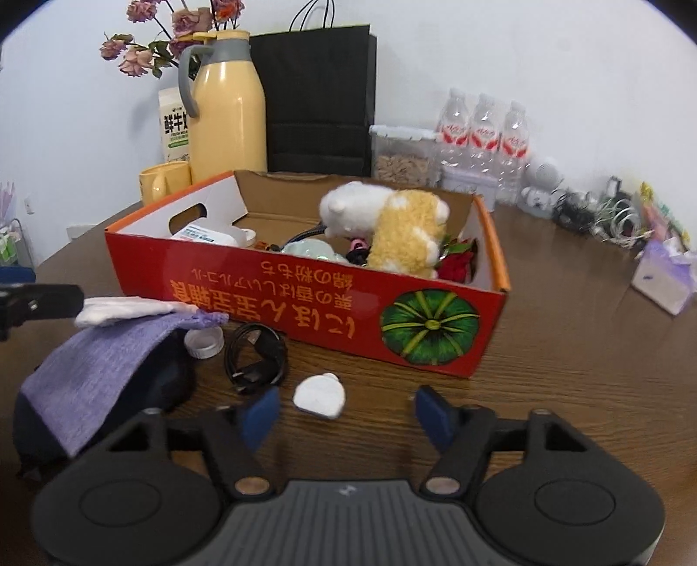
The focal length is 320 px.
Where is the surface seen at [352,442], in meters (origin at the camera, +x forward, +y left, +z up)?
(0.170, -0.002, -0.071)

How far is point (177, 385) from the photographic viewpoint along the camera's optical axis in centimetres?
17.2

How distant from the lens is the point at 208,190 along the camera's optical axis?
36.3 cm

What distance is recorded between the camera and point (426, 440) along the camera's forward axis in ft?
0.56

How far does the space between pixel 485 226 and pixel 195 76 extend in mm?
655

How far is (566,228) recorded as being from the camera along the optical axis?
1.754ft

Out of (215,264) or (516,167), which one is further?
(516,167)

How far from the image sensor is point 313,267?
18.7cm

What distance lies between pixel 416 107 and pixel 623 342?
0.58 m

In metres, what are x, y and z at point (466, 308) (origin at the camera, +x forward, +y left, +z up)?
(0.176, -0.066, 0.003)

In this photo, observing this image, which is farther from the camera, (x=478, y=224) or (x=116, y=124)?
(x=116, y=124)

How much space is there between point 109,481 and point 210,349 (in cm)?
17.5

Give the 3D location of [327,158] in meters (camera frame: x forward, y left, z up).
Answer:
(0.562, 0.042, 0.295)

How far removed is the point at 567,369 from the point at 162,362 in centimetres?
29.6

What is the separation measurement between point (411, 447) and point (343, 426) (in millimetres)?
41

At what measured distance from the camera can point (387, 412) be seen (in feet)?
0.61

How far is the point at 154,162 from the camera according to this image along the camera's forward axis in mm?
736

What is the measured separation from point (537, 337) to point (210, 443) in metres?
0.27

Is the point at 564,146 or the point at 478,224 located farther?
the point at 564,146

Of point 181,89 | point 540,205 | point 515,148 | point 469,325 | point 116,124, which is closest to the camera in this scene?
point 469,325

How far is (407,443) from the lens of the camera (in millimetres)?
171

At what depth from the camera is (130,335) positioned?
0.521 ft

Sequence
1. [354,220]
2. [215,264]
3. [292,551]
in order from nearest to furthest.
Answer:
[292,551]
[215,264]
[354,220]
